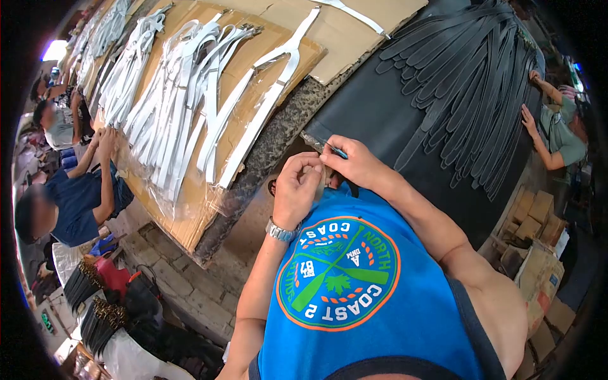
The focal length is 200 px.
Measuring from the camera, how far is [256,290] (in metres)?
0.32

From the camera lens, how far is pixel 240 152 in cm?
47.3

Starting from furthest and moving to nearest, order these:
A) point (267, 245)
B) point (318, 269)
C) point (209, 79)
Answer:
point (209, 79)
point (267, 245)
point (318, 269)

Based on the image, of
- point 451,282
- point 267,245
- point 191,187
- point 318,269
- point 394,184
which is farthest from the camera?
point 191,187

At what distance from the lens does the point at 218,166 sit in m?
0.50

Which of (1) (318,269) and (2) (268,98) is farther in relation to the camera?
(2) (268,98)

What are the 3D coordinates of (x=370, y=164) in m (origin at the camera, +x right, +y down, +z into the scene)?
(0.100, -0.055, 0.299)

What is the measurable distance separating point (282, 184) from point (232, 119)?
0.28 meters

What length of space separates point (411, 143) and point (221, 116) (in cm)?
52.6

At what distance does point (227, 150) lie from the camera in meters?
0.48

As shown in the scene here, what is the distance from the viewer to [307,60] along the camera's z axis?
400 millimetres

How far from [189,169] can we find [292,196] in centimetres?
39.4

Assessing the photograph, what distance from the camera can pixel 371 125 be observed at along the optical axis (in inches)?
19.22

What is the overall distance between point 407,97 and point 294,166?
1.330ft

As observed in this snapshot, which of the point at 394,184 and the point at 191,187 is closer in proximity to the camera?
the point at 394,184

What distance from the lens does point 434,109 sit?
0.43 m

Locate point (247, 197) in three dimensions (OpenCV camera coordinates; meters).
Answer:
(-0.178, -0.006, 0.555)

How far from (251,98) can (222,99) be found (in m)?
0.09

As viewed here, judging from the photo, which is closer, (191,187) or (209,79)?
(209,79)

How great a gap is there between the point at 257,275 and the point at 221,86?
1.582 ft

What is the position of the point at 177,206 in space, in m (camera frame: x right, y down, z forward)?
(-0.439, 0.024, 0.551)

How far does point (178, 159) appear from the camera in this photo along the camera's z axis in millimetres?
493

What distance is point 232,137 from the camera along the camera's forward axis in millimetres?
475
